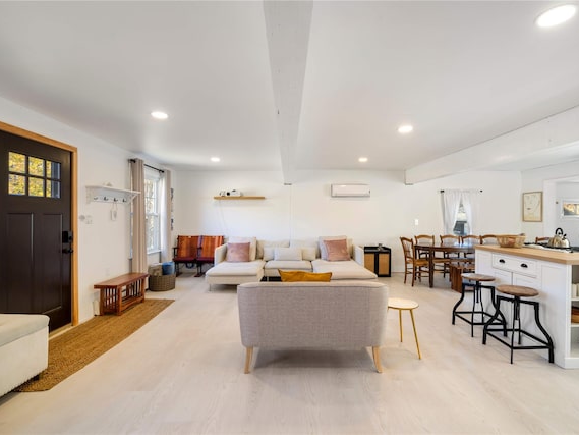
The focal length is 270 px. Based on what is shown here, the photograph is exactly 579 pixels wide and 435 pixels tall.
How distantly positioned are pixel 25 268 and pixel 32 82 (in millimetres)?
1755

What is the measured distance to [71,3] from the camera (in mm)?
1328

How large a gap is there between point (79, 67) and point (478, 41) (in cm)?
258

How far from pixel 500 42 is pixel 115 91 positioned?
2753mm

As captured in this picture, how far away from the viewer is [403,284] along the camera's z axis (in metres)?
5.36

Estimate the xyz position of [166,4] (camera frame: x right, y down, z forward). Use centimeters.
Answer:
(-60, -103, 133)

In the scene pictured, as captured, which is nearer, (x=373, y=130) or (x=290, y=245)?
(x=373, y=130)

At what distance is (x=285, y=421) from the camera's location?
1775mm

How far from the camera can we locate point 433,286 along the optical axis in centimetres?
525

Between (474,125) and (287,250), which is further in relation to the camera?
(287,250)

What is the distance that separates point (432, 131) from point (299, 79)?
7.88 feet

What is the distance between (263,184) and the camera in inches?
253

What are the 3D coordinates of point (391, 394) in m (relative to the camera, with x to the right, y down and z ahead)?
(0.75, 1.31, 2.04)

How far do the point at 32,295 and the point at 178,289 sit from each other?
7.80 ft

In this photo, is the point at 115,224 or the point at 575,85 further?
the point at 115,224

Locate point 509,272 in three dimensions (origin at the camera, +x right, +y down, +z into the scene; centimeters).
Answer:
(239, 60, 299)

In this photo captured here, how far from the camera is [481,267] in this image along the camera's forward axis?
3.44m

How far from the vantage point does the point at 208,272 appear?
4.82 m

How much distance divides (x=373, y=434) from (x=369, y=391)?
0.42 meters

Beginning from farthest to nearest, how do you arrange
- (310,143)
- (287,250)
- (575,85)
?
(287,250), (310,143), (575,85)

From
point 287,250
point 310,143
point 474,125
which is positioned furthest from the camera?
point 287,250

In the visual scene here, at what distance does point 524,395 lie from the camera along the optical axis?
2.03m

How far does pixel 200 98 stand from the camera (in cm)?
240
